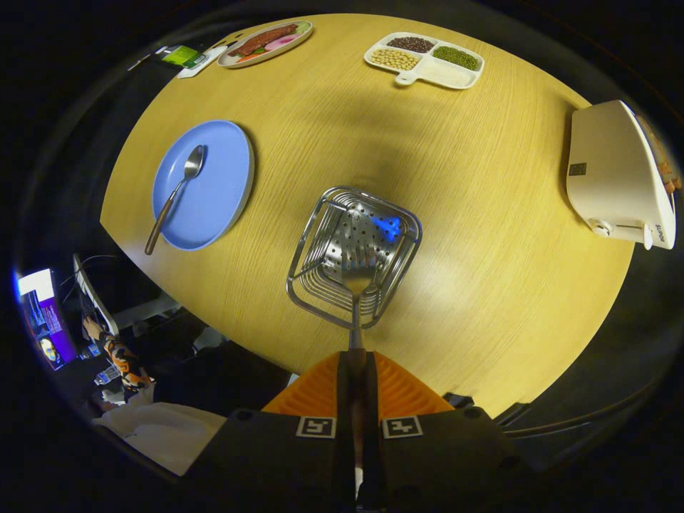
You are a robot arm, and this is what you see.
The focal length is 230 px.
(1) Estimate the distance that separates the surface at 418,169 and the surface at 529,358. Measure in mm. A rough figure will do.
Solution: 324 millimeters
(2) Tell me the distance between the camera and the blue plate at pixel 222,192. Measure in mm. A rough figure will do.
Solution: 278 millimeters
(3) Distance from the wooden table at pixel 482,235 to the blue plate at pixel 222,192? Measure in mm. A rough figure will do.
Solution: 328 millimeters
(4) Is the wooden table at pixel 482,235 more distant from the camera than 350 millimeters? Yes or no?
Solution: no
